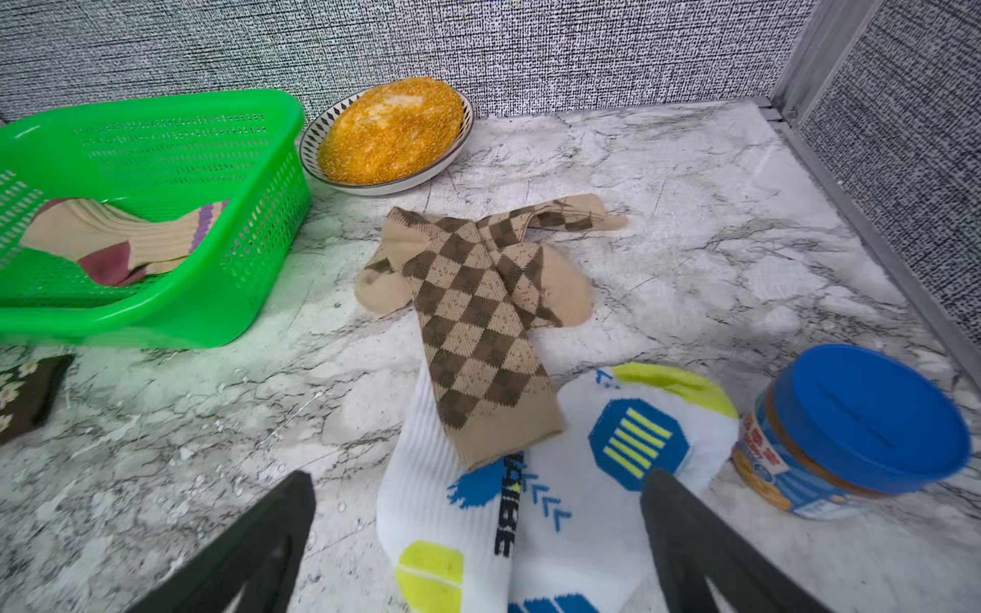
Q1. How much lateral travel brings the tool tip in line with the white sock at (424, 478)? Answer in m. Use a full sentence.
A1. The sideways correction needed to align the end effector with the white sock at (424, 478) is 0.035 m left.

Q2. If the end effector travels 0.1 m straight along where it's pointed, does it stop short of the white sock at (424, 478)?
A2. no

